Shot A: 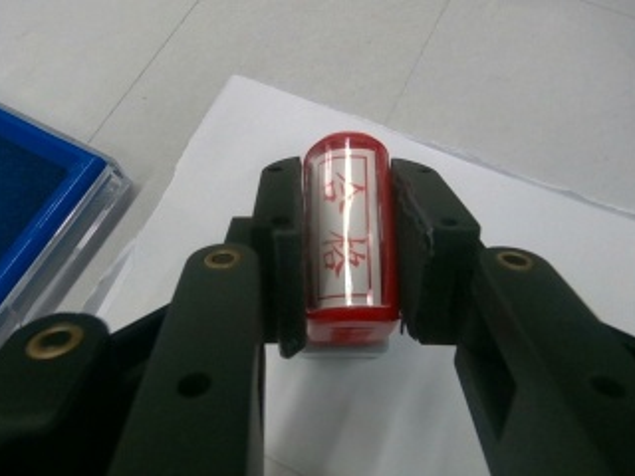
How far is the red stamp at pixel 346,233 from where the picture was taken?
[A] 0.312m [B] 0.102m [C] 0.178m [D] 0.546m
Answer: B
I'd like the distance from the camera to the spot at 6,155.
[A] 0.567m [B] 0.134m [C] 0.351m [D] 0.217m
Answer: B
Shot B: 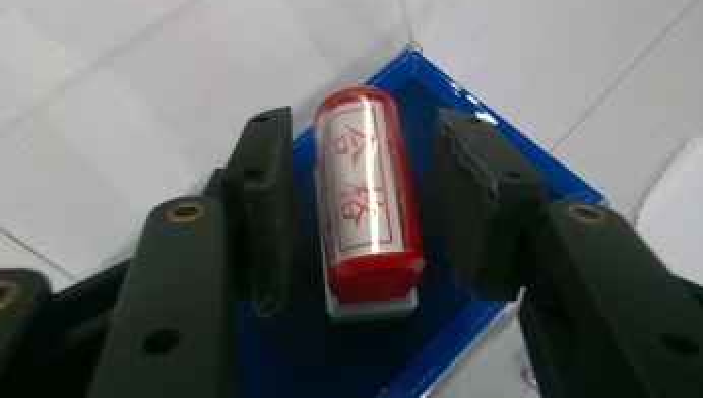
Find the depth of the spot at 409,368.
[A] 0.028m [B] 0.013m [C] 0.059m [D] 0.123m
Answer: D
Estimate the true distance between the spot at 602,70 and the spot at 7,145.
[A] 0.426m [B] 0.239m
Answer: B
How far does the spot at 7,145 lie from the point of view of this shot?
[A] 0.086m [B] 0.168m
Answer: B
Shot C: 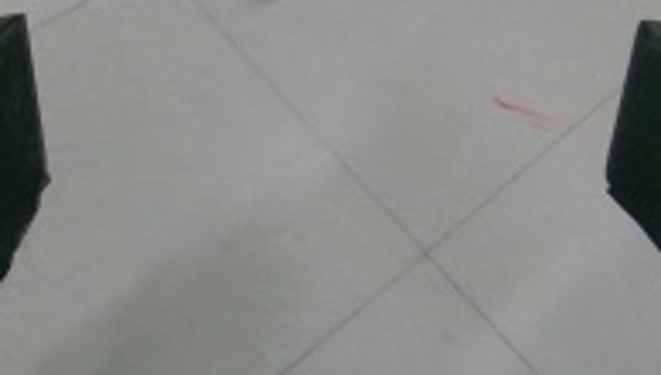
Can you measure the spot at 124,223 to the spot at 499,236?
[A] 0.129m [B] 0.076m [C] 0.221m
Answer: B
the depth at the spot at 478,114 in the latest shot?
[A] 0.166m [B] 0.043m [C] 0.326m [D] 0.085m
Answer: A
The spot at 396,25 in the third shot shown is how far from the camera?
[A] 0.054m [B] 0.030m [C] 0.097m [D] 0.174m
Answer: D
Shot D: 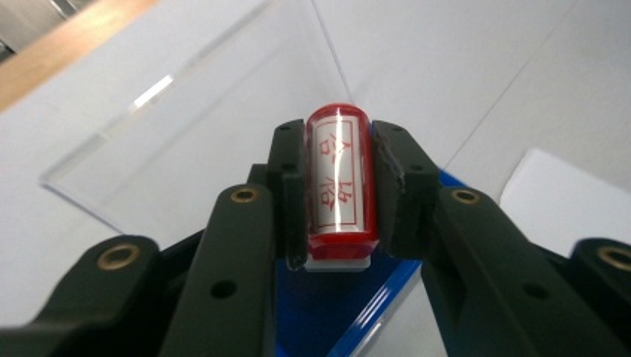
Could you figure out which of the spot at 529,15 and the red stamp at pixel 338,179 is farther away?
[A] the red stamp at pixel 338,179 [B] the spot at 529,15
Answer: B
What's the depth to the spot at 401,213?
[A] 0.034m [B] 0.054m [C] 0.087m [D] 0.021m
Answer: C
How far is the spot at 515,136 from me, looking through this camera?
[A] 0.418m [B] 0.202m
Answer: B
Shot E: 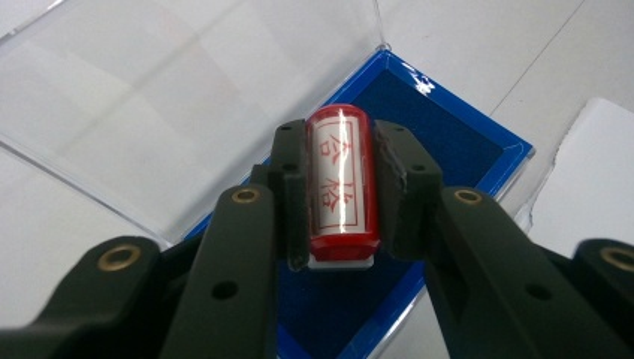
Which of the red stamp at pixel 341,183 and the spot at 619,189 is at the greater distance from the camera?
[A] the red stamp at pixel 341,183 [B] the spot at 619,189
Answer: B
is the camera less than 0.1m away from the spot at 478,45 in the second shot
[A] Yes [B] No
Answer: B
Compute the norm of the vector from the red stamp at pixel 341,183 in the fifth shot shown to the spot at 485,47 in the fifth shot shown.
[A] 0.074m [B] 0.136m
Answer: B
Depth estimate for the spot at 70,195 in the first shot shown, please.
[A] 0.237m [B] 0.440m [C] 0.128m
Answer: C
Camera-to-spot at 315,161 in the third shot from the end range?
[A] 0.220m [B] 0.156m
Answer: B
